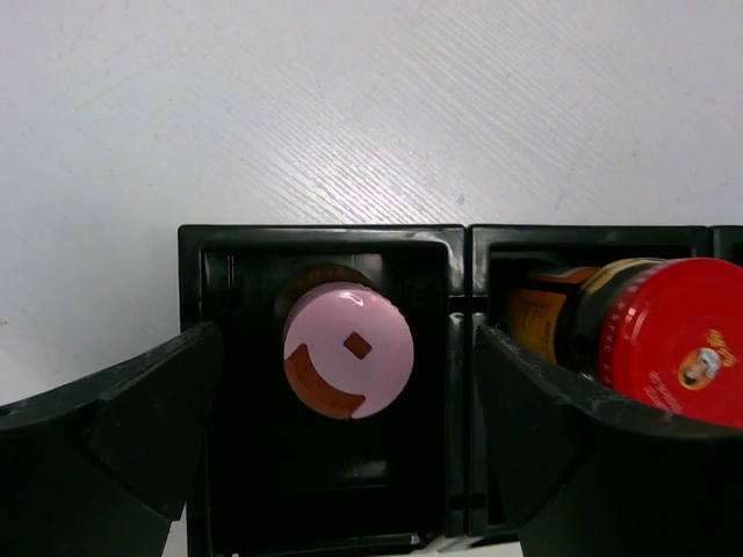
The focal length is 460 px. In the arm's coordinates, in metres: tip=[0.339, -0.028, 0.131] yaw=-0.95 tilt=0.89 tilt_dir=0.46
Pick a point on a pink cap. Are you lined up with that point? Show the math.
Pink cap: at (350, 351)
Spot straight below the gripper: (341, 329)
Gap right in the image ≈ 0.003 m
Gap up in the image ≈ -0.007 m
Image right, in the arm's axes = (cos(yaw), sin(yaw)) = (cos(-0.95), sin(-0.95)) = (0.582, -0.813)
Image up, in the arm's axes = (-sin(yaw), cos(yaw)) = (0.813, 0.582)
Move = gap right · image right + gap up · image up = 0.003 · (0.582, -0.813) + (-0.007) · (0.813, 0.582) = (-0.004, -0.007) m
Goal = tip + move = (0.339, -0.028) + (-0.004, -0.007) = (0.335, -0.035) m
Distance to move = √((-0.004)² + (-0.007)²) = 0.008 m
Lined up (within 0.02 m)? 0.008 < 0.02, so yes
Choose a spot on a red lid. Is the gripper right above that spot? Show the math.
Red lid: at (671, 335)
Spot straight below the gripper: (341, 329)
Gap right in the image ≈ 0.105 m
Gap up in the image ≈ 0.000 m
Image right, in the arm's axes = (cos(yaw), sin(yaw)) = (cos(-0.95), sin(-0.95)) = (0.582, -0.813)
Image up, in the arm's axes = (-sin(yaw), cos(yaw)) = (0.813, 0.582)
Move = gap right · image right + gap up · image up = 0.105 · (0.582, -0.813) + 0.000 · (0.813, 0.582) = (0.061, -0.085) m
Goal = tip + move = (0.339, -0.028) + (0.061, -0.085) = (0.400, -0.113) m
Distance to move = √(0.061² + (-0.085)²) = 0.105 m
Lined up (within 0.02 m)? 0.105 ≥ 0.02, so no
